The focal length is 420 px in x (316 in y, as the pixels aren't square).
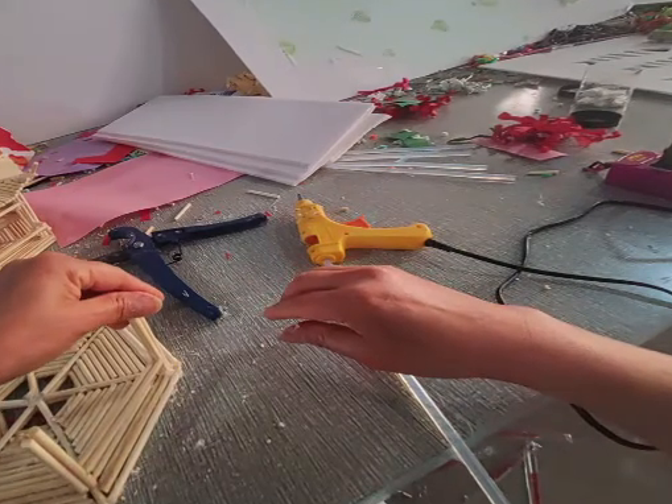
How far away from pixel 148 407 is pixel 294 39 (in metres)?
0.881

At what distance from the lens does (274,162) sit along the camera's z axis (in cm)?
59.6

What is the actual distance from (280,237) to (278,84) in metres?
0.525

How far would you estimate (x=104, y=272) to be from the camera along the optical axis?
211 mm

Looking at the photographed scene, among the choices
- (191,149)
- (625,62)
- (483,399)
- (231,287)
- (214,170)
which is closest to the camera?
(483,399)

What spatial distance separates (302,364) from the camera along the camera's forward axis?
1.040ft

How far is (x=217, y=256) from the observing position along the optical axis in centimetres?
41.0

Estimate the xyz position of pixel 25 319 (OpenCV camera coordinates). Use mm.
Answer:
(-135, 42, 165)

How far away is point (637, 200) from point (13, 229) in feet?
2.214

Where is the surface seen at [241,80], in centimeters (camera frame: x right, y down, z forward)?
(-20.0, -51.0, 85.1)

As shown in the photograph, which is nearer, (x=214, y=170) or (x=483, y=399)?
(x=483, y=399)

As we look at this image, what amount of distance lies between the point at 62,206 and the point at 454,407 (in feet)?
1.607

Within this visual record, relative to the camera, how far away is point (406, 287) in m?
0.258

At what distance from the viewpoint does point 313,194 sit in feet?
1.689

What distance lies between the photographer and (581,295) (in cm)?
38.2

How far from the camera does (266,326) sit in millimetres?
343

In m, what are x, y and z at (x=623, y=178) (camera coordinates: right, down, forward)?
(0.273, -0.105, 0.502)

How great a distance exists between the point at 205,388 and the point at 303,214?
227 mm

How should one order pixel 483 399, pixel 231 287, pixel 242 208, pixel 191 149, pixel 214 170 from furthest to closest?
pixel 191 149, pixel 214 170, pixel 242 208, pixel 231 287, pixel 483 399

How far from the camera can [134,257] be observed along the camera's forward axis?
1.285ft

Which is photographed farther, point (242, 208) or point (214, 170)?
point (214, 170)

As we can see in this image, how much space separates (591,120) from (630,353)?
0.537m

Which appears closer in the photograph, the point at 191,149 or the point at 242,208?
the point at 242,208
